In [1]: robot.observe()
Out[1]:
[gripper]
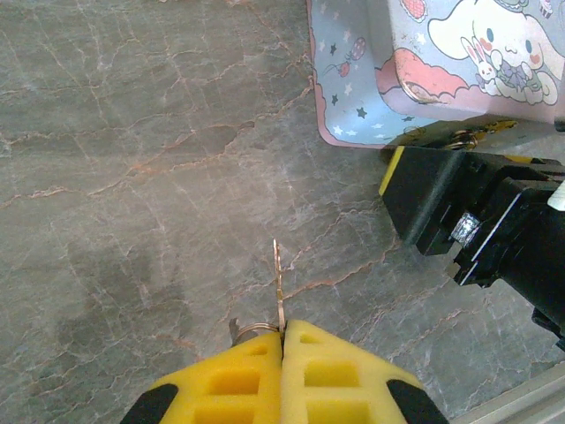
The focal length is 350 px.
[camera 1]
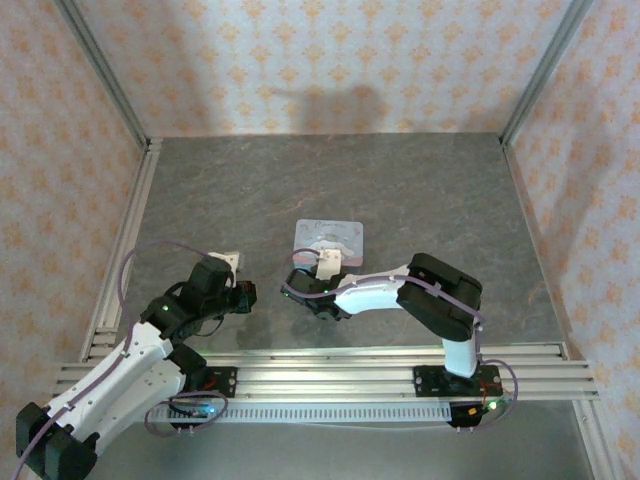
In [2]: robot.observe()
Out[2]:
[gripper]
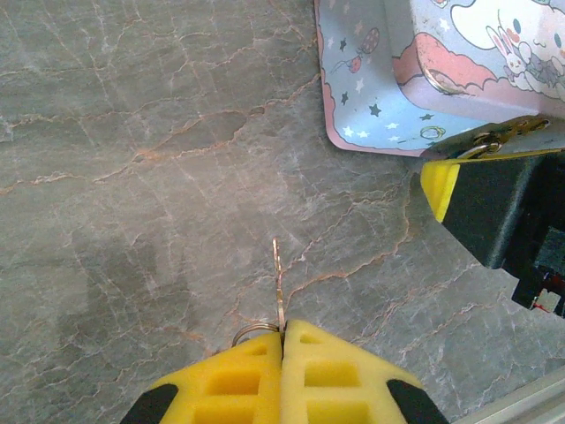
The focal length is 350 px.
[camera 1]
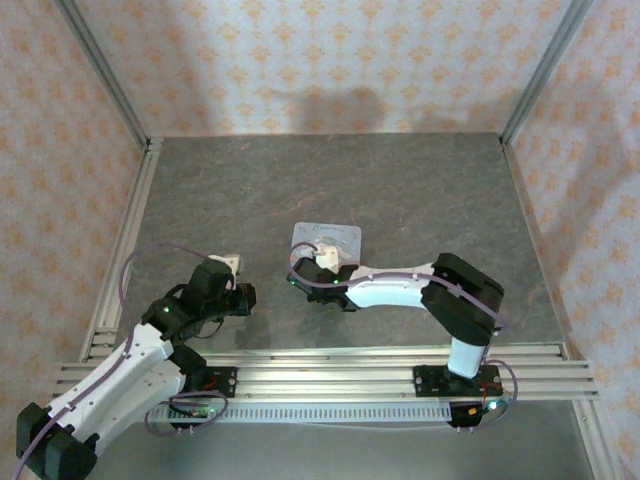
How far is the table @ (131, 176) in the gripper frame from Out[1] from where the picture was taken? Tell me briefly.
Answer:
17.5 cm, roughly.
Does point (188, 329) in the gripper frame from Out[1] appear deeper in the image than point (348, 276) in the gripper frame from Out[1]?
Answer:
nope
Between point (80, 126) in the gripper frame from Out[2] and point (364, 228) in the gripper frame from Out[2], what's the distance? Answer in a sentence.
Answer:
It comes to 16.4 cm.
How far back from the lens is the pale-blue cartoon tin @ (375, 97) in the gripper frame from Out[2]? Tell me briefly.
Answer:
Maybe 16.5 cm.
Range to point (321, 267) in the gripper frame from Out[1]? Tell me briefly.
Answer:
Looks like 21.2 cm.
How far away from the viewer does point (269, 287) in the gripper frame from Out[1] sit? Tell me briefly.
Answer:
Depth: 19.7 cm.
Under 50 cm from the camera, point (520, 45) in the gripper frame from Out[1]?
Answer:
yep
